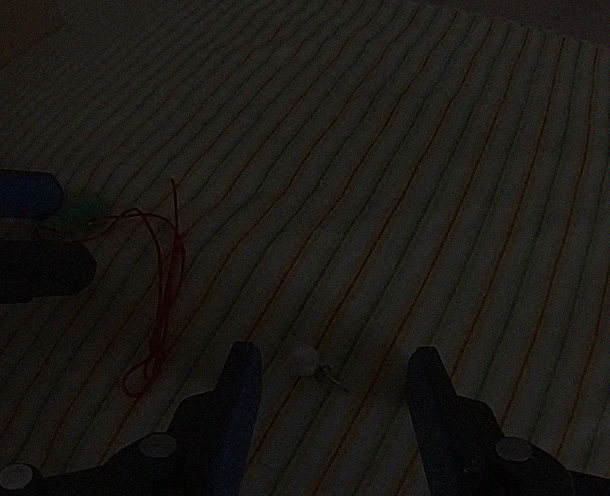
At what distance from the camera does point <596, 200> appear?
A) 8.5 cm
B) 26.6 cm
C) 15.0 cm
C) 15.0 cm
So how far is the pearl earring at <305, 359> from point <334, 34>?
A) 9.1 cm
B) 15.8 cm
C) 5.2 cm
B) 15.8 cm
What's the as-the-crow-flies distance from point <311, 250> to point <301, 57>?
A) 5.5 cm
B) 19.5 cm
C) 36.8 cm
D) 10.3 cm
D) 10.3 cm
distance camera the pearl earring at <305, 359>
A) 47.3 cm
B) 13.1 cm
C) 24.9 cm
B) 13.1 cm
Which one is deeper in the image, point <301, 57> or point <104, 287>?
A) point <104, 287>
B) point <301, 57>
B) point <301, 57>
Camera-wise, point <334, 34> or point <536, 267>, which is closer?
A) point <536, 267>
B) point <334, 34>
A) point <536, 267>
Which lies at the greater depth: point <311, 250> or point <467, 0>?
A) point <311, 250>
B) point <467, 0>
B) point <467, 0>
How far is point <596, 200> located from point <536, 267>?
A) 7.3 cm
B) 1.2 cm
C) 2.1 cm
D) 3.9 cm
D) 3.9 cm
